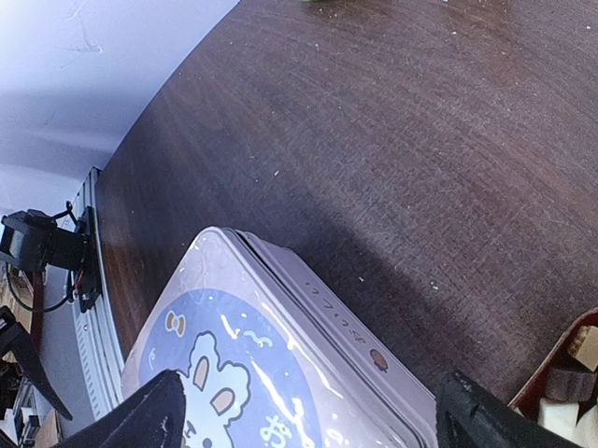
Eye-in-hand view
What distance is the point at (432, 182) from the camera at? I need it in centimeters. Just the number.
19.5
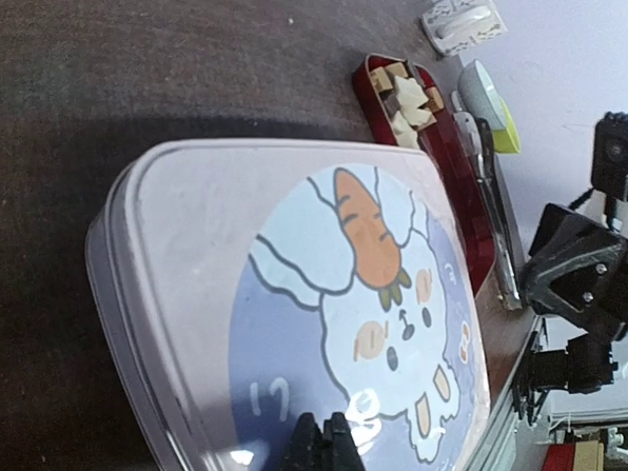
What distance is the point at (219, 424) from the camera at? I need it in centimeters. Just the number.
7.7
